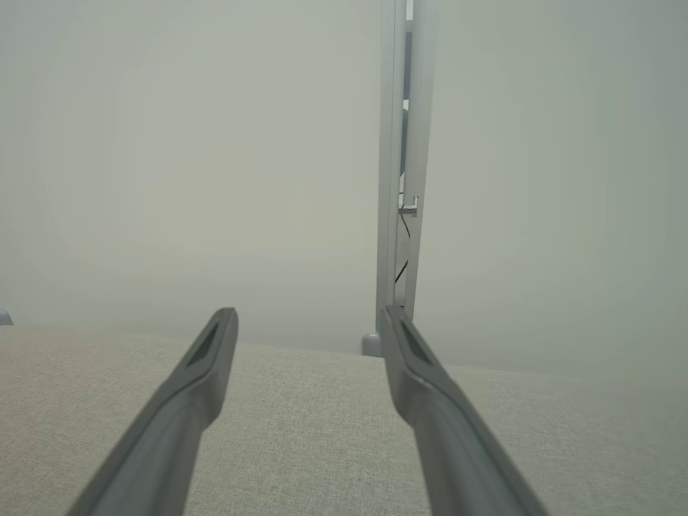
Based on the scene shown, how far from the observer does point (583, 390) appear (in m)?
0.363

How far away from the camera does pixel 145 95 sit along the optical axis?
610 millimetres

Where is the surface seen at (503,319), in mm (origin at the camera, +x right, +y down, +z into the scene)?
(282, 111, 657)

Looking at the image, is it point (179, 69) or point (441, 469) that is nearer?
point (441, 469)

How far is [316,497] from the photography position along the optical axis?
0.224m

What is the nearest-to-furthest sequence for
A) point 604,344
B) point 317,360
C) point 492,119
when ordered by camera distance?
point 317,360, point 492,119, point 604,344

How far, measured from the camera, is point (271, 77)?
58.1cm

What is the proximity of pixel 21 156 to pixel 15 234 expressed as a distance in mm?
192

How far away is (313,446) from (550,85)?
0.565 meters

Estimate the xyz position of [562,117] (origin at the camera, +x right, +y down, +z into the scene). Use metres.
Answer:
(0.307, -0.198, 0.547)

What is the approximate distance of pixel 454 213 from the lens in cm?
61.4

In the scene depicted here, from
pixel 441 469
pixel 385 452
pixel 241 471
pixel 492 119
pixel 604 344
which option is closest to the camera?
pixel 441 469

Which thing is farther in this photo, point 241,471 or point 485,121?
point 485,121

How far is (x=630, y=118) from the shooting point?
0.535 meters

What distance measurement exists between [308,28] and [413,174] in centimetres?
27.3

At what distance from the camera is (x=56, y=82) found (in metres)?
0.615

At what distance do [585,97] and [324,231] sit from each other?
424mm

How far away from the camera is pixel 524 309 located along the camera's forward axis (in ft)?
2.113

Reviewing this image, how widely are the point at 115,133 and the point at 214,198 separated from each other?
0.737 feet

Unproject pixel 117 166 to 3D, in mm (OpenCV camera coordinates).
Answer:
(-443, -180, 656)

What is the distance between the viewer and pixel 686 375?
0.634 metres

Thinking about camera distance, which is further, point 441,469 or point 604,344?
point 604,344

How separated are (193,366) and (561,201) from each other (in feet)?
2.070
